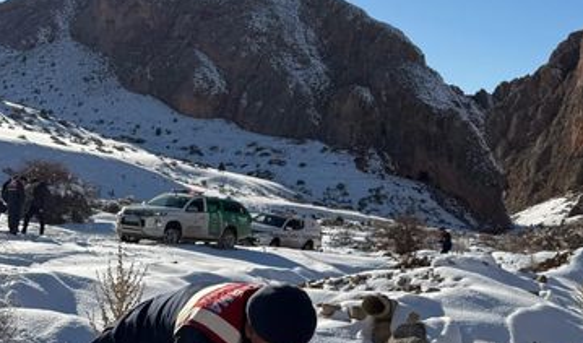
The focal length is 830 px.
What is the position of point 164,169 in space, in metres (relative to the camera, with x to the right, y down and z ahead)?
(-6.80, -0.09, 44.23)

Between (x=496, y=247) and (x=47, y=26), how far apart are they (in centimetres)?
5442

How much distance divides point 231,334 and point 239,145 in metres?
56.6

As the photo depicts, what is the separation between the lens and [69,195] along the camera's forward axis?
22953 mm

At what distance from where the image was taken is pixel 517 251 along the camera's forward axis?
24655 mm

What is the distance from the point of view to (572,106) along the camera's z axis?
64.1m

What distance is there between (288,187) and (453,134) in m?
16.8

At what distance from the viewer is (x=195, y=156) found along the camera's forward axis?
5577 cm

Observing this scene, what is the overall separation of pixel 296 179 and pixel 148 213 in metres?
35.2

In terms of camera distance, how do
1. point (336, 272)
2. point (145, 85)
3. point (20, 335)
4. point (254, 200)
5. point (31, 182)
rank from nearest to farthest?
point (20, 335) → point (336, 272) → point (31, 182) → point (254, 200) → point (145, 85)

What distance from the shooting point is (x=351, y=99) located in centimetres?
6221

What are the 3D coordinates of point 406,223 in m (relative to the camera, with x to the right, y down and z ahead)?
(3.36, 1.52, 24.19)

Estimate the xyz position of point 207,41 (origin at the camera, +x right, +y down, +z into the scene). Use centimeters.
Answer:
(-678, -1040, 6637)

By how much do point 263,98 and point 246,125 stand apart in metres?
2.55

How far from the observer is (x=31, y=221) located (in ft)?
74.2

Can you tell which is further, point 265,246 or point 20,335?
point 265,246

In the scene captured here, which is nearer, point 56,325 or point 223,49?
point 56,325

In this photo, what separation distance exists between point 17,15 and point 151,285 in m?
69.4

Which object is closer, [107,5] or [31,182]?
[31,182]

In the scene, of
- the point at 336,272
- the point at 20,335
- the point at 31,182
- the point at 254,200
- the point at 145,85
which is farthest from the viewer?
the point at 145,85

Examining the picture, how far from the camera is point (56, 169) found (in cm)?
2503

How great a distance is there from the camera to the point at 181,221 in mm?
19746

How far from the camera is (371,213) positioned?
163ft
